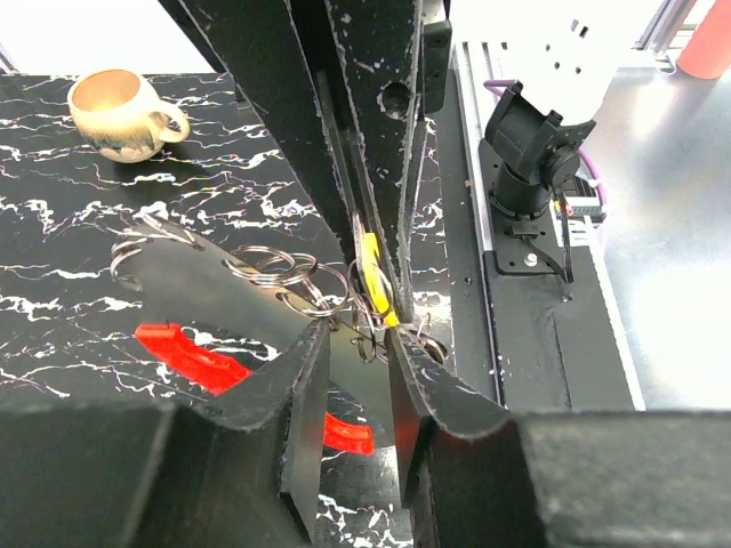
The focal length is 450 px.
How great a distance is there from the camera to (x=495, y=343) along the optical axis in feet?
1.476

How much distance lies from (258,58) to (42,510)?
9.6 centimetres

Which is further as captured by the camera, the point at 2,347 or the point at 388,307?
the point at 2,347

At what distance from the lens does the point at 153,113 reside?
0.524 m

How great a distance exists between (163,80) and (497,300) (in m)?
0.576

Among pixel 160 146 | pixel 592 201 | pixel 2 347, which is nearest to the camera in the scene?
pixel 2 347

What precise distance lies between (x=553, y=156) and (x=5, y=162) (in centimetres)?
67.4

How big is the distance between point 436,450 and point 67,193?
63.8 cm

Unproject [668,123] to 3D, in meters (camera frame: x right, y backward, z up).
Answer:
(0.405, -0.591, 0.207)

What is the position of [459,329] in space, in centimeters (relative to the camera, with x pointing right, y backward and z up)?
(9.6, -46.4, -5.3)

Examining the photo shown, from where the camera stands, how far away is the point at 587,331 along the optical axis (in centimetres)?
44.6

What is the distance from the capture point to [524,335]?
0.447 meters

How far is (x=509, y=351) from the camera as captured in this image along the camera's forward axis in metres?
0.440

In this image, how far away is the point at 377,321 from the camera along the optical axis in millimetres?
143

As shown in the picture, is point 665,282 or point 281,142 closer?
point 281,142

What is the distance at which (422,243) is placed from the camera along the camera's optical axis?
1.664ft

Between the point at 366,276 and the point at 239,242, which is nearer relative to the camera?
the point at 366,276

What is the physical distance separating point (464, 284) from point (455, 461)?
44.9 centimetres

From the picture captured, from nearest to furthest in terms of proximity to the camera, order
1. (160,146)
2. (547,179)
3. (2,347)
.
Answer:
(547,179)
(2,347)
(160,146)

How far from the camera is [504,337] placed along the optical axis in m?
0.448

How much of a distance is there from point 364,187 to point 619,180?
530mm

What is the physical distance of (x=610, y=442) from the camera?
0.108 feet

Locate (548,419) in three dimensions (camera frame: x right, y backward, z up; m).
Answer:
(0.014, -0.034, -0.011)
